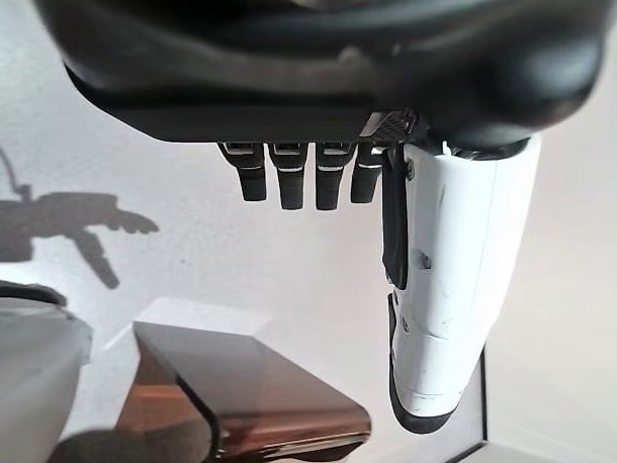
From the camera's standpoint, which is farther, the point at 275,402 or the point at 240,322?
the point at 240,322

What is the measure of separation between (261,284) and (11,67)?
0.593 meters

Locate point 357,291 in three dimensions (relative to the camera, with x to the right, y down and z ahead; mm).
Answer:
(151, 187, 1011)

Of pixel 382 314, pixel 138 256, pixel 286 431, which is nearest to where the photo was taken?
pixel 286 431

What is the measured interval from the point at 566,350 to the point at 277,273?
1261 mm

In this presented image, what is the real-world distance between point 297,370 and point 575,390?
53.42 inches

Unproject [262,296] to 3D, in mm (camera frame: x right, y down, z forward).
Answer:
(-111, 157, 788)

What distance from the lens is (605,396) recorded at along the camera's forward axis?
49.15 inches

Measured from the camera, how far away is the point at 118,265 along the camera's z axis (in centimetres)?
59.4

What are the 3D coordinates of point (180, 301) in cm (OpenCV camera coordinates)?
(-25.6, 14.1, 66.1)

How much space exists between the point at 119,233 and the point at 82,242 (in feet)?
0.189

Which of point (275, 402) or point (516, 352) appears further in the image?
point (516, 352)

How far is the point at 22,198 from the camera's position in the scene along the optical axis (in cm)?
51.7

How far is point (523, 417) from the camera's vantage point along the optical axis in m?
1.417

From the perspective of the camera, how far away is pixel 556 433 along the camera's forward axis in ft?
4.446

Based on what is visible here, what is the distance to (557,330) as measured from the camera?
1.305 m

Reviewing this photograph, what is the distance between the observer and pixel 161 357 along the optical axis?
1.565 ft

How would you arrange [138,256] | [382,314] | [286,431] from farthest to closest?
1. [382,314]
2. [138,256]
3. [286,431]

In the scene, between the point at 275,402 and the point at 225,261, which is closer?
the point at 275,402

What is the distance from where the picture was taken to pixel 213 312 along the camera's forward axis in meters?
0.706

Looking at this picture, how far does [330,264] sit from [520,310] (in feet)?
3.162

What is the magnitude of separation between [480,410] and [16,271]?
1.781m

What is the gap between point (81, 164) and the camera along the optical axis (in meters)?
0.570
